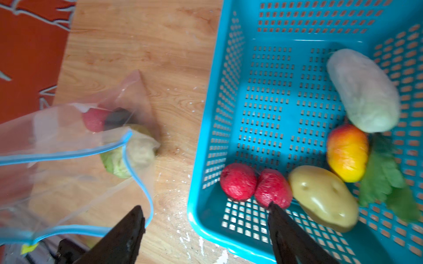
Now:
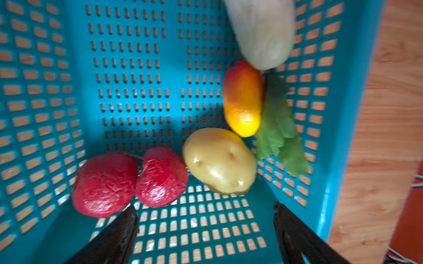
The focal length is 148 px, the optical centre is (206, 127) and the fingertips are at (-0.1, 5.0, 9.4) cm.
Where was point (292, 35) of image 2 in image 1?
[397, 112]
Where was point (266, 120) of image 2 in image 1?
[371, 169]
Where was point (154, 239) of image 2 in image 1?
[266, 228]
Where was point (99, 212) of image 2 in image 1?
[236, 194]
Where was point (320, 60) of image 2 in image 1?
out of view
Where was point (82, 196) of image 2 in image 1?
[231, 180]
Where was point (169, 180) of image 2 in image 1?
[283, 190]
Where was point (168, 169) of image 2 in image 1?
[282, 183]
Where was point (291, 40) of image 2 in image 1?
[396, 115]
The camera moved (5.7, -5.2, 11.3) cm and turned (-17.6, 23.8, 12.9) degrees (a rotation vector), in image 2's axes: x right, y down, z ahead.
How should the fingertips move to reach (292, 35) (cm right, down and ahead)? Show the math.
In image 1: (397, 112)
Lens distortion: small, but non-square pixels can throw off triangulation
Depth ≈ 12.1 cm
Right of the camera ≈ 7.0 cm
Down from the camera ≈ -7.1 cm
From the fingertips = (right, down, depth) - fingertips = (7.0, -7.1, 12.1) - (-0.1, 5.0, 9.4) = (7.1, -12.1, 2.7) cm
Between the fingers? no
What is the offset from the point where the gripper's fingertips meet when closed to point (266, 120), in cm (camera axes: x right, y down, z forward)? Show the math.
In image 1: (371, 169)
Lens distortion: small, but non-square pixels can throw off triangulation
Depth ≈ 14.9 cm
Right of the camera = (x - centre x) · depth / focal length = (266 - 206) · 14.9 / 148 = 6.0 cm
Down from the camera = (y - centre y) · depth / focal length = (120 - 127) · 14.9 / 148 = -0.7 cm
From the fingertips = (right, down, depth) - fingertips = (6.0, -0.7, 14.9) - (-0.1, 5.0, 9.4) = (6.1, -5.7, 5.5) cm
Between the fingers? no
